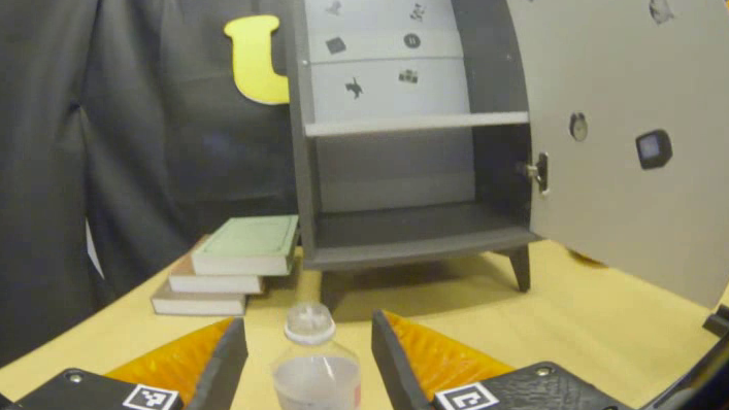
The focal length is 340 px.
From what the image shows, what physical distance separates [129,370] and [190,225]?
40.41 inches

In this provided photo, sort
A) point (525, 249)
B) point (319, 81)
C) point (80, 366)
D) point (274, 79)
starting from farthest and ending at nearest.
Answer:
point (274, 79)
point (319, 81)
point (525, 249)
point (80, 366)

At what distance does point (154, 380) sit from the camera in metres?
0.083

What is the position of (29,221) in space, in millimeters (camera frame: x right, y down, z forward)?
(-933, 115, 575)

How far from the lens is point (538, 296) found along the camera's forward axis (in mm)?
547

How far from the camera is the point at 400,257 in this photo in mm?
515

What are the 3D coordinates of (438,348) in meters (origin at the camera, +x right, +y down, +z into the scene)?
(0.032, 0.067, 0.121)

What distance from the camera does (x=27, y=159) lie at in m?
0.558

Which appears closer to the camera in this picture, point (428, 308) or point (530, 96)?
point (530, 96)

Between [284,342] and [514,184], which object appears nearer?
[284,342]

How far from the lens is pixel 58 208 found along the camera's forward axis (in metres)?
0.687

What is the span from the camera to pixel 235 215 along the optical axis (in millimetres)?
977

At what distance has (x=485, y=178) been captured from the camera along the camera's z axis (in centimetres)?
73.2

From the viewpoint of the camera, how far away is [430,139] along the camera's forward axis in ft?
2.512

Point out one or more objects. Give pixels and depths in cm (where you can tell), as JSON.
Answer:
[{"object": "clear plastic bottle", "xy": [319, 394]}, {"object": "grey cabinet", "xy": [404, 90], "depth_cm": 73.5}]

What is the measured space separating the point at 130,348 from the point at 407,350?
540 mm

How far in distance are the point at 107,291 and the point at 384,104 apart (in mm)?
1207

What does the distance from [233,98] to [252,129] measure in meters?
0.124
